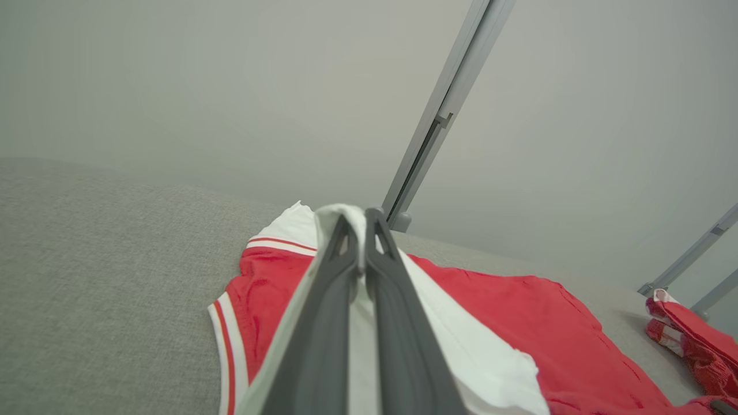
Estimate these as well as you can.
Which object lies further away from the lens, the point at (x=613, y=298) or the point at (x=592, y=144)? the point at (x=592, y=144)
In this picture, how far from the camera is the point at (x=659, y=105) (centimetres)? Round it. 64 cm
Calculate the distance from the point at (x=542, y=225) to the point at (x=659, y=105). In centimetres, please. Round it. 39 cm
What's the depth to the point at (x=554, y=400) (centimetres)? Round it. 22 cm
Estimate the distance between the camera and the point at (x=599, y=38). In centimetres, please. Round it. 55 cm
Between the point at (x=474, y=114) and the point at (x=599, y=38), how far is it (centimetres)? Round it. 29 cm
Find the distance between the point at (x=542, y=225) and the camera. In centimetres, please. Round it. 79 cm
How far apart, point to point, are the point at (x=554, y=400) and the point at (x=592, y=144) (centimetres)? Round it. 67 cm
